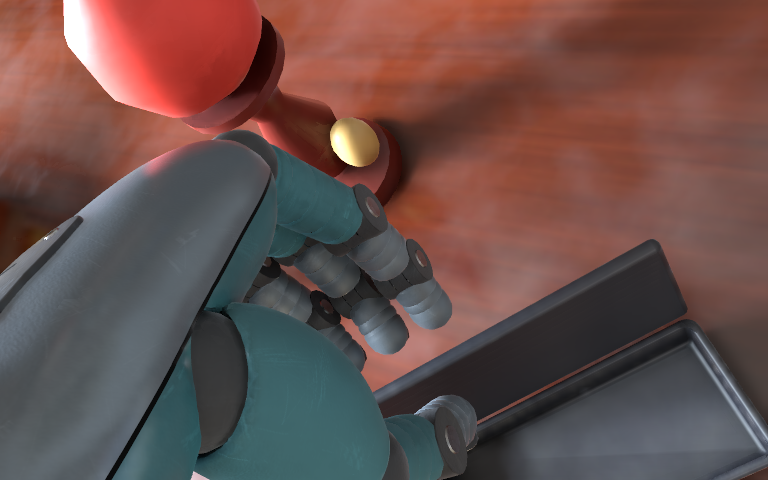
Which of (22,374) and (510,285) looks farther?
(510,285)

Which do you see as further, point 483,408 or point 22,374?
point 483,408

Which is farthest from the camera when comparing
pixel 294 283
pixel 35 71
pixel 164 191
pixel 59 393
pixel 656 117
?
pixel 35 71

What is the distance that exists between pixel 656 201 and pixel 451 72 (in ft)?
0.405

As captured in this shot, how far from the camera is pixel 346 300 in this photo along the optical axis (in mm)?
205

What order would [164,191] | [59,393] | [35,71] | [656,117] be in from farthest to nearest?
[35,71]
[656,117]
[164,191]
[59,393]

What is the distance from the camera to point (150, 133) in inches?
16.70

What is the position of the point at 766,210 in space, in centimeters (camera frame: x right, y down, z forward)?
(14.1, -1.1, 23.7)

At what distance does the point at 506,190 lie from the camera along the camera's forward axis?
0.289m

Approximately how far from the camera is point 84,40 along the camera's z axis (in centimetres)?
20.3

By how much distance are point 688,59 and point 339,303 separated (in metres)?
0.184

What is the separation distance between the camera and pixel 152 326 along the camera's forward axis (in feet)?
0.289

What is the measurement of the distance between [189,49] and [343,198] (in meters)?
0.081

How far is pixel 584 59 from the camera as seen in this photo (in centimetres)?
29.3

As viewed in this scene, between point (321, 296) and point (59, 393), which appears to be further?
point (321, 296)

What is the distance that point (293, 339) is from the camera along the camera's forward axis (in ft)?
0.340

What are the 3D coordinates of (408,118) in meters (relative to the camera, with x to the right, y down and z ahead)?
(0.013, -0.062, 0.329)

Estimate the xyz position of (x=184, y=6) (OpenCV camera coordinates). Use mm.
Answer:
(-62, -72, 199)

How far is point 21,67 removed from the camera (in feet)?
1.756

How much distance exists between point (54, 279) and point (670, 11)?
0.278m

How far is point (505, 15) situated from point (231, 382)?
0.906 feet

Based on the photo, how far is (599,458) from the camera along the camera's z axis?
232mm

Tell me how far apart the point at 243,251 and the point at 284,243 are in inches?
2.70
